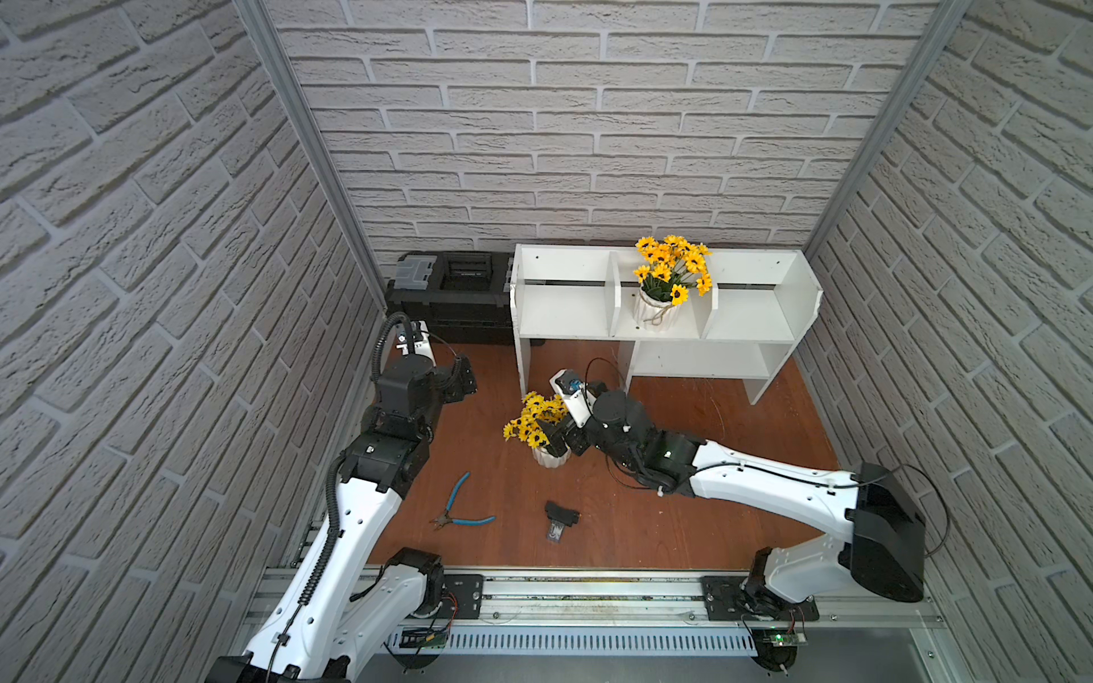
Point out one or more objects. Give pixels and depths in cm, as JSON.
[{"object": "white ventilation grille", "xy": [601, 641], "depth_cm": 72.1}, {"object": "black plastic toolbox", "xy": [456, 297], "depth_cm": 101.0}, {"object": "white wooden shelf unit", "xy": [757, 303], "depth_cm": 90.2}, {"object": "small black gadget", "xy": [559, 519], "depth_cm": 83.5}, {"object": "blue handled pliers", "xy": [446, 519], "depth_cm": 84.0}]
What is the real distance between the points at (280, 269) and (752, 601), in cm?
103.6
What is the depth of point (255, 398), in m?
0.74
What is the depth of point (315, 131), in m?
0.87
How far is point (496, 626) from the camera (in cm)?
72.9
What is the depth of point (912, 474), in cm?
79.2
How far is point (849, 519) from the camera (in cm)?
43.1
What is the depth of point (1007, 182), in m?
0.62
